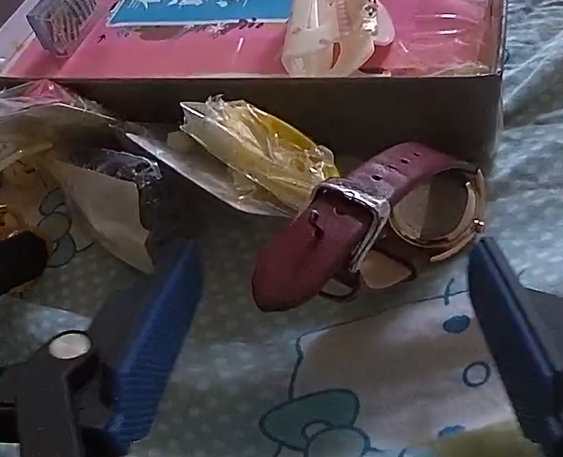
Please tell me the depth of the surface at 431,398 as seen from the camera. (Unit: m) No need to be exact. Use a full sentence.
The camera sees the surface at 431,398 at a depth of 0.13 m.

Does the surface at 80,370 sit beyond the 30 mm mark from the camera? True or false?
True

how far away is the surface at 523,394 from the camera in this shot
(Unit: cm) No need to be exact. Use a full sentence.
Along the camera's viewing axis, the surface at 523,394 is 8 cm out.

